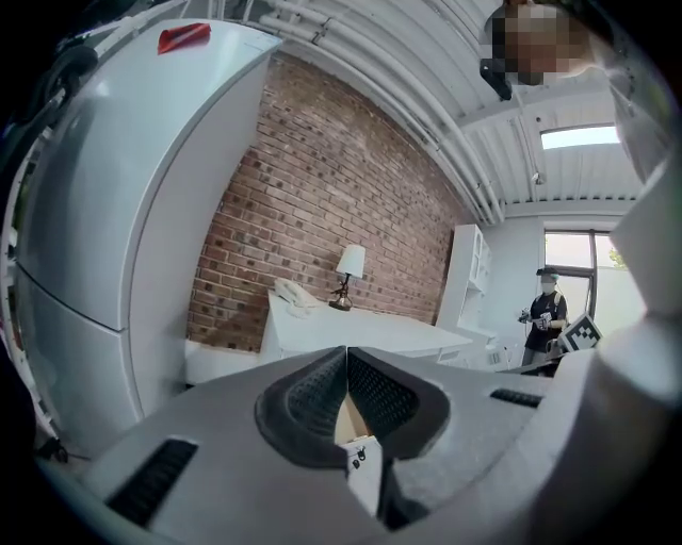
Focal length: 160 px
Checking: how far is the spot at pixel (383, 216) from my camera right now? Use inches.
45.9 inches
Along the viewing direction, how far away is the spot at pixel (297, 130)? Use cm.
79.2 centimetres
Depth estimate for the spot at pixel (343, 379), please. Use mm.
99 millimetres
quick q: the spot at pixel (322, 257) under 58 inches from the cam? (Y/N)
Y
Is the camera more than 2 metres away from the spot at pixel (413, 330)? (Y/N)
N
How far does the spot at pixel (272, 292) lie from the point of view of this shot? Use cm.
80.2 centimetres
